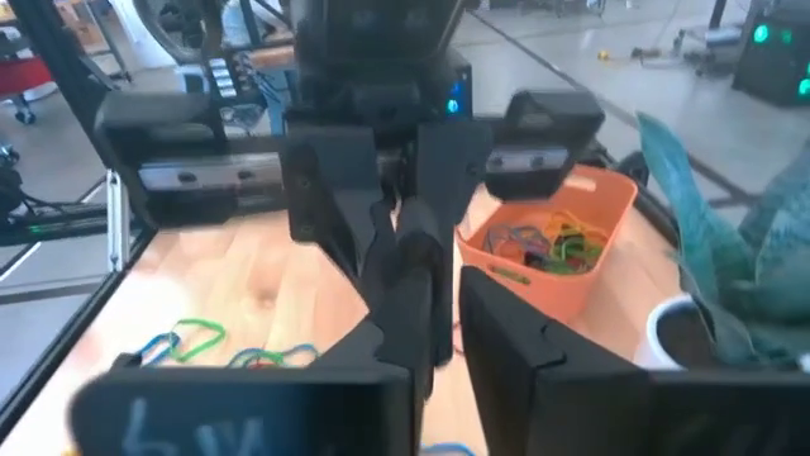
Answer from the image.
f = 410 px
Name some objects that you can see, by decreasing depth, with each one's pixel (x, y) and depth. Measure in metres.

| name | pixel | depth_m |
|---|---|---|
| green rubber band | [590, 251] | 0.483 |
| green rubber band | [220, 332] | 0.459 |
| blue rubber band | [171, 338] | 0.458 |
| blue rubber band | [244, 357] | 0.426 |
| green rubber band | [275, 357] | 0.420 |
| potted plant | [746, 304] | 0.242 |

